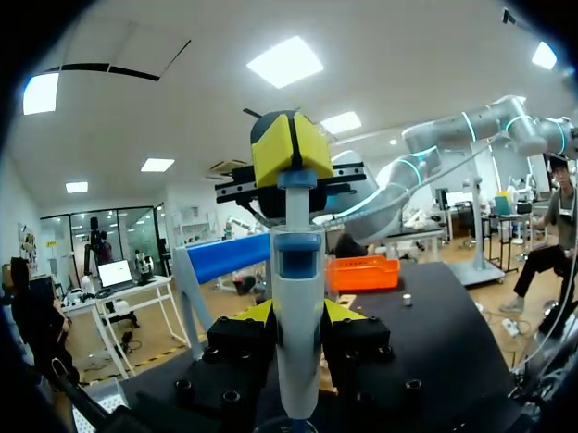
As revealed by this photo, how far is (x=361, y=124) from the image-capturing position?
3233mm

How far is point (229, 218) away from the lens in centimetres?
301.0

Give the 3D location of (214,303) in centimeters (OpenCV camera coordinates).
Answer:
(-119.9, 135.7, 275.5)

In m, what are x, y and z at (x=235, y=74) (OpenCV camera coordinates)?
(-0.580, -1.526, 1.645)

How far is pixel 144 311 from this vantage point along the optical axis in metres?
2.415

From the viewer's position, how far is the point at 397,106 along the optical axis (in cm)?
254.7

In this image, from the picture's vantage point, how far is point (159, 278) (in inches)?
61.84

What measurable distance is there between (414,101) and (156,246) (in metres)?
7.090

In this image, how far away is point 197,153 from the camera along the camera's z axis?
3266 mm

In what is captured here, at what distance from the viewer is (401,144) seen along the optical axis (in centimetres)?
414.0

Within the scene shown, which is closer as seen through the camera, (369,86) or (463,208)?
(369,86)

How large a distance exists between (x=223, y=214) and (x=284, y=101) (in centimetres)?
393.2

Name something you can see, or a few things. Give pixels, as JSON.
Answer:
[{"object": "pipette", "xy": [296, 265]}]

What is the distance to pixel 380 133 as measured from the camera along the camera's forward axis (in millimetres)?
3495

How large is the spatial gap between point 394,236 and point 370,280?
1268 millimetres

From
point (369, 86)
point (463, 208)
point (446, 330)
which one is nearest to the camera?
point (446, 330)

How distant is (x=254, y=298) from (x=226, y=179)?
343.8 centimetres
